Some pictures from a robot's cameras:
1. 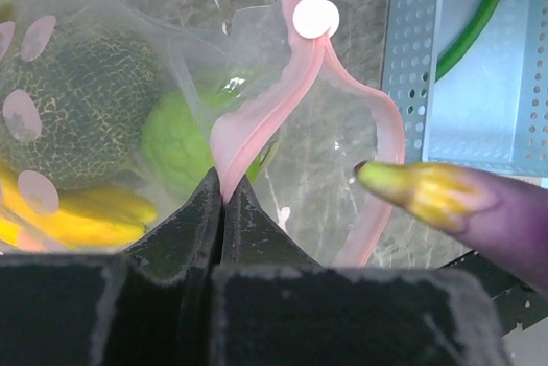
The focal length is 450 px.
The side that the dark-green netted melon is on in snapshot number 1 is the left.
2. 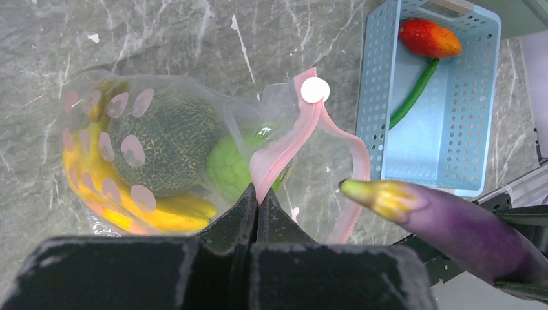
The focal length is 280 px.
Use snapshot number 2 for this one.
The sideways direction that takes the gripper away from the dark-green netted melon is right.
